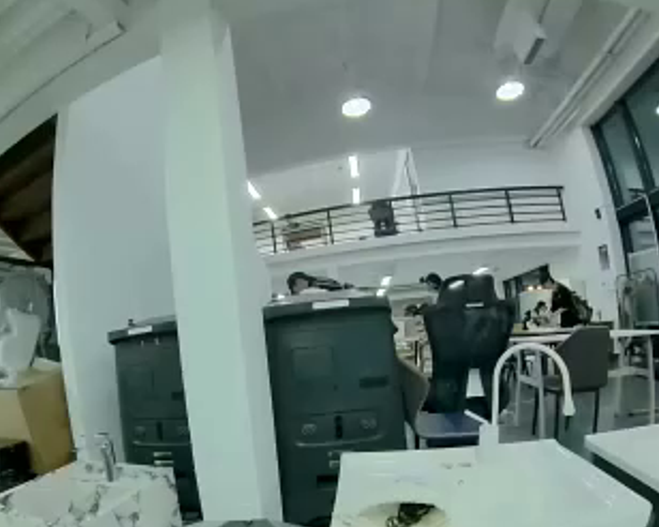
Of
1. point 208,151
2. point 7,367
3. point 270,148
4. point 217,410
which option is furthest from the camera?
point 270,148

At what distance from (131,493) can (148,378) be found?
66.3cm

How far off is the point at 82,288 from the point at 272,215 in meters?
5.757

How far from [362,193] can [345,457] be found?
256.13 inches

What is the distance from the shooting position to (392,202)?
6982 millimetres

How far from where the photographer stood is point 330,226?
23.016 feet

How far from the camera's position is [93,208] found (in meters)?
1.521

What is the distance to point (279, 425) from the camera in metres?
1.092

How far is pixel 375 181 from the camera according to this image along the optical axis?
23.087ft

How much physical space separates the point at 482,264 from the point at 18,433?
7075 mm

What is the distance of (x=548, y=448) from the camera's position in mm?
841

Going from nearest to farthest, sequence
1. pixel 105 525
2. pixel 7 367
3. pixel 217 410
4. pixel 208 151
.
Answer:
pixel 105 525, pixel 217 410, pixel 208 151, pixel 7 367

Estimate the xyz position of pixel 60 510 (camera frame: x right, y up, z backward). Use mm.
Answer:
(-893, -788, -626)

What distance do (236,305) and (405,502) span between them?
0.675 m

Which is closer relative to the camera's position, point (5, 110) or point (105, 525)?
point (105, 525)

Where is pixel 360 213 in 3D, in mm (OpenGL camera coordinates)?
(647, 1049, -7054)

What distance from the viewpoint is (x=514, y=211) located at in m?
6.469

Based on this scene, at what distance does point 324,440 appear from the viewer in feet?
3.569

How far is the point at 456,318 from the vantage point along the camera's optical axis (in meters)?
1.764

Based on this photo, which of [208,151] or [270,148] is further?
[270,148]

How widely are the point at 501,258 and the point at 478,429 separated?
5.788m

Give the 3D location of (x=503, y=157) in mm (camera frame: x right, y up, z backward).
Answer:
(3547, 2262, -6674)

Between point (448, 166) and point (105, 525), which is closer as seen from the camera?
point (105, 525)
